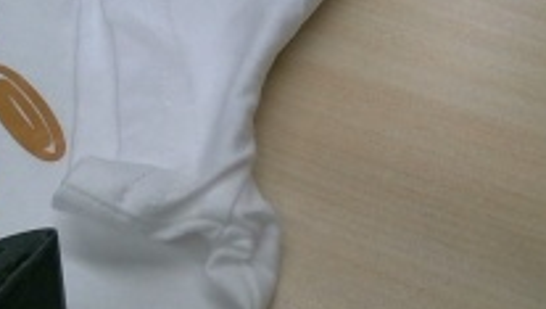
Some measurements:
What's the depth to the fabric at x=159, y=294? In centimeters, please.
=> About 12.1 cm
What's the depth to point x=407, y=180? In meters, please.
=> About 0.141 m
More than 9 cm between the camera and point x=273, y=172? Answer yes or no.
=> Yes
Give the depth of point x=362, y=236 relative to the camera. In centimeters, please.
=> About 13.1 cm
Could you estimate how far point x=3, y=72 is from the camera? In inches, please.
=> About 6.6 in
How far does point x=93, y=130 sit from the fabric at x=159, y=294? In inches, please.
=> About 2.0 in
